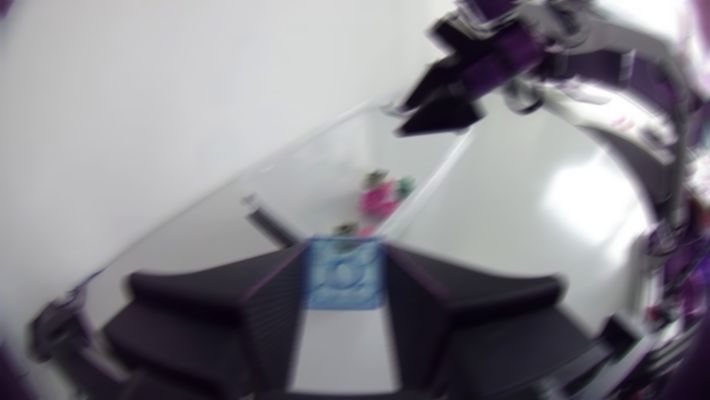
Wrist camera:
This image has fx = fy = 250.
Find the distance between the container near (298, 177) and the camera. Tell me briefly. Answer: Around 34.9 centimeters.
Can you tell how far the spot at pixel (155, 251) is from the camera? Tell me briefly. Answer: Looks like 42.8 centimeters.
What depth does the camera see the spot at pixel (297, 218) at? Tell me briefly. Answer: 37.4 centimeters, roughly.
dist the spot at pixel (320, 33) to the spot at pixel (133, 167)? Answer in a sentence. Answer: It comes to 54.4 centimeters.
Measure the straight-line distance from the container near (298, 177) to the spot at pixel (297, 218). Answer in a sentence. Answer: The distance is about 6.7 centimeters.
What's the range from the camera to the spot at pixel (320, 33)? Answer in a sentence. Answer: Its depth is about 56.2 centimeters.
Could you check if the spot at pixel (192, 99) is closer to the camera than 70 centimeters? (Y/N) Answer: Y
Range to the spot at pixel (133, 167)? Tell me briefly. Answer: Somewhere near 39.7 centimeters.
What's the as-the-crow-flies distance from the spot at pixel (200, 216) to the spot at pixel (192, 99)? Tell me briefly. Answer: Roughly 25.8 centimeters in a straight line.
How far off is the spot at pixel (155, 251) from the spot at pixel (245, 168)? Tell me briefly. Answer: Roughly 30.8 centimeters.
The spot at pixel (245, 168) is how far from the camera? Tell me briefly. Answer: Approximately 60.3 centimeters.
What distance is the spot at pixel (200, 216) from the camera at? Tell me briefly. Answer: Looks like 50.0 centimeters.
